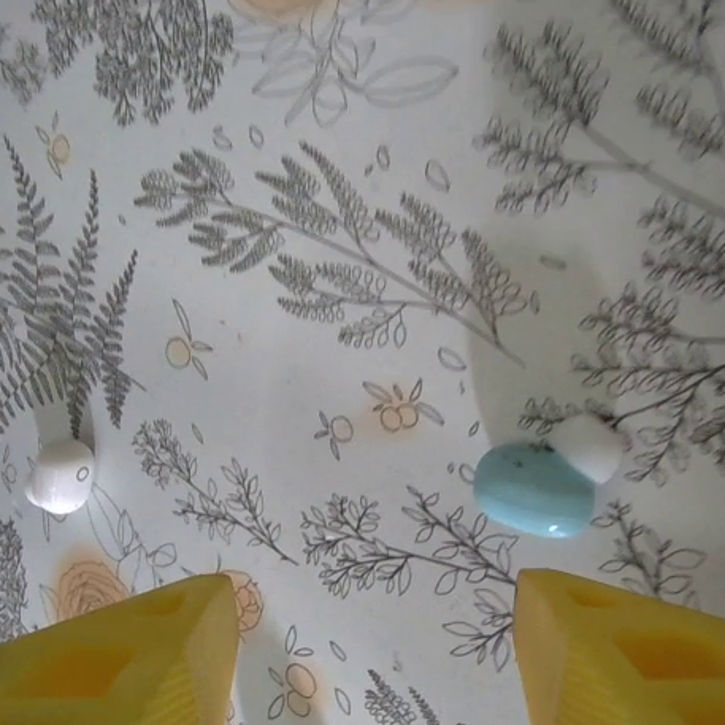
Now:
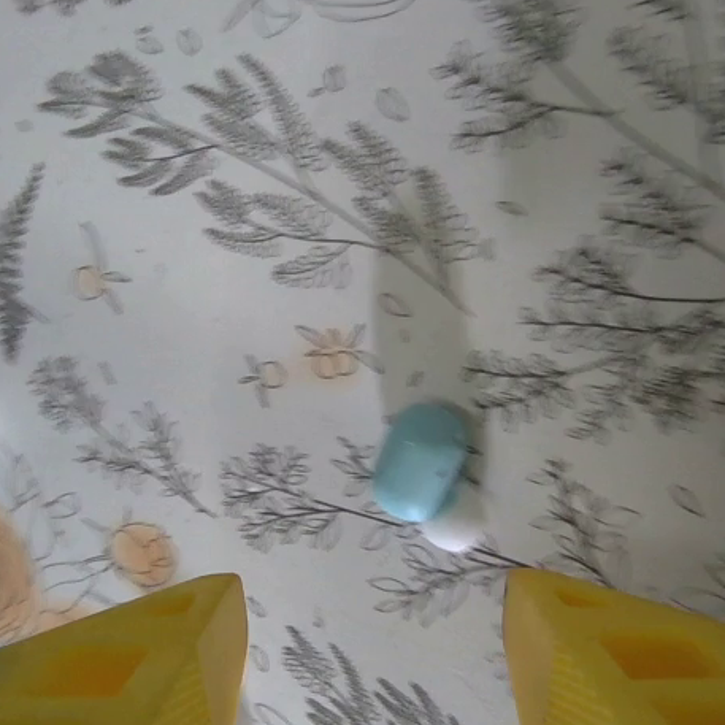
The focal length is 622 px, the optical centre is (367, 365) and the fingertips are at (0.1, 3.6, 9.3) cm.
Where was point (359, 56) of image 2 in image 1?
[404, 135]
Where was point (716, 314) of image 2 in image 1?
out of view
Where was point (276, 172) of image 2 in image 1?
[336, 244]
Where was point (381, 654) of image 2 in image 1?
[457, 698]
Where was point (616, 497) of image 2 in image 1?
[680, 539]
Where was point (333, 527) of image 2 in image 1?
[406, 572]
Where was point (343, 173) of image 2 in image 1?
[395, 241]
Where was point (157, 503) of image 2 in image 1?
[245, 552]
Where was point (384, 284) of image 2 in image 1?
[440, 340]
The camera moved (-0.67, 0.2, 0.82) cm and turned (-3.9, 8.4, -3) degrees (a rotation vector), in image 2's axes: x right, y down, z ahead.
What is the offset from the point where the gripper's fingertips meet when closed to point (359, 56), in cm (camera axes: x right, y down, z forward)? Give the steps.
Match in image 1: (404, 135)
Lens distortion: small
Without the rotation = (404, 135) rotated by (3.9, -8.4, 3) degrees = (326, 85)
Disparity in x = 326 − 359 = -33 px
Pixels from centre = 326 − 367 = -41 px
Depth = (focal length × move right − pixels from centre × move ahead) ÷ disparity = (622 × (-0.67) − (-41) × 0.82) ÷ (-33) = (-416.74 − (-33.62)) ÷ (-33) = -383.12 ÷ (-33) = 11.6 cm
Right of the camera = (x − centre x) × depth ÷ focal length = (359 − 367) × 11.6 ÷ 622 = -0.1 cm
Down from the camera = (y − centre y) × depth ÷ focal length = (56 − 365) × 11.6 ÷ 622 = -5.8 cm
Offset = (right, down, depth) − fingertips = (-0.1, -5.8, 11.6) − (0.1, 3.6, 9.3) = (-0.2, -9.4, 2.3) cm
Between the fingers? no
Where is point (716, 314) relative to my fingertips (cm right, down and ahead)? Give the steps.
Match in image 1: out of view, so can't triangulate
Estimated depth ≈ 10.0 cm
Right of the camera = (x − centre x) × depth ÷ focal length = (716 − 367) × 10.0 ÷ 622 = 5.6 cm
Down from the camera = (y − centre y) × depth ÷ focal length = (314 − 365) × 10.0 ÷ 622 = -0.8 cm
Offset = (right, down, depth) − fingertips = (5.6, -0.8, 10.0) − (0.1, 3.6, 9.3) = (5.5, -4.4, 0.7) cm
Between the fingers? no
